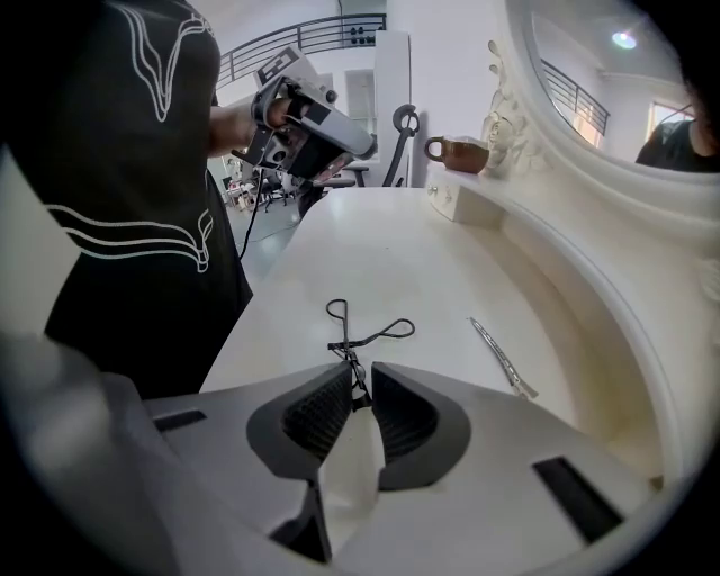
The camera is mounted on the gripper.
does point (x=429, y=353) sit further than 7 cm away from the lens yes
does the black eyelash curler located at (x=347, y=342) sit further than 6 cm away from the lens yes
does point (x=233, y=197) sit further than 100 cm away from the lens yes
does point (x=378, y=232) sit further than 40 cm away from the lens no
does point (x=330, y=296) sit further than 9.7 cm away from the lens yes
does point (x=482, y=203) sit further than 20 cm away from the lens yes
